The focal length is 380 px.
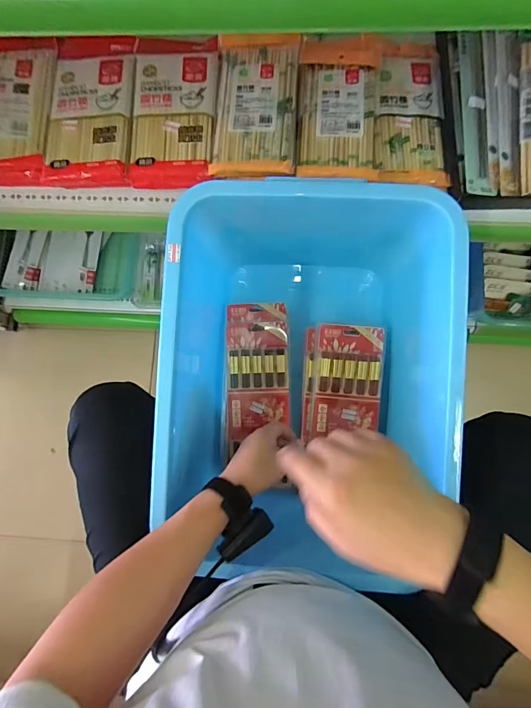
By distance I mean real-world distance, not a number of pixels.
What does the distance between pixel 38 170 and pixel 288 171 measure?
0.363m

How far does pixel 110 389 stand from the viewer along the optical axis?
56.5 cm

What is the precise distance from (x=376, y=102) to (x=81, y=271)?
0.764 m

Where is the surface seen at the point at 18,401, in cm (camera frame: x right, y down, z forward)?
(-81.0, 15.4, 123.1)

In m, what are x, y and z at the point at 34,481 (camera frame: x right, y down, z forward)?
(-0.778, 0.427, 1.263)

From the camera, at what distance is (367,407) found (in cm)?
64.2

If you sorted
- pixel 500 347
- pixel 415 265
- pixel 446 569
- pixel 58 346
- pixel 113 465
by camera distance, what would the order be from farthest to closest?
1. pixel 58 346
2. pixel 500 347
3. pixel 415 265
4. pixel 113 465
5. pixel 446 569

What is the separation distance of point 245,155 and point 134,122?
175 mm

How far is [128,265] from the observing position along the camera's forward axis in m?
0.955

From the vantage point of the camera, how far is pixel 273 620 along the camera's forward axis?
1.104 feet

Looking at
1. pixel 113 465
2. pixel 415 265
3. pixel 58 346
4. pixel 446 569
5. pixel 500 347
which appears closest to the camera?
pixel 446 569

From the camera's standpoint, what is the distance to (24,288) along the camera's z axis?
0.975 meters

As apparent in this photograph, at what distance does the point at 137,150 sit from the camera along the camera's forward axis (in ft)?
1.753

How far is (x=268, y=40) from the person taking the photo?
0.558 metres

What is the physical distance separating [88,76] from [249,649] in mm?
747

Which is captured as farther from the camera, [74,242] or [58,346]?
[58,346]

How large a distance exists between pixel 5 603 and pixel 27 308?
0.909 meters

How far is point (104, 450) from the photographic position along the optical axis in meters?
0.515

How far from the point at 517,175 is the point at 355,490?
0.500 metres

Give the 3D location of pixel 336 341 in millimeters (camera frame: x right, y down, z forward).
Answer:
(123, -21, 649)

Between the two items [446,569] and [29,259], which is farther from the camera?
[29,259]

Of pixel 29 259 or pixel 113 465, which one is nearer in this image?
pixel 113 465

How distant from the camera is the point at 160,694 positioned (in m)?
0.275
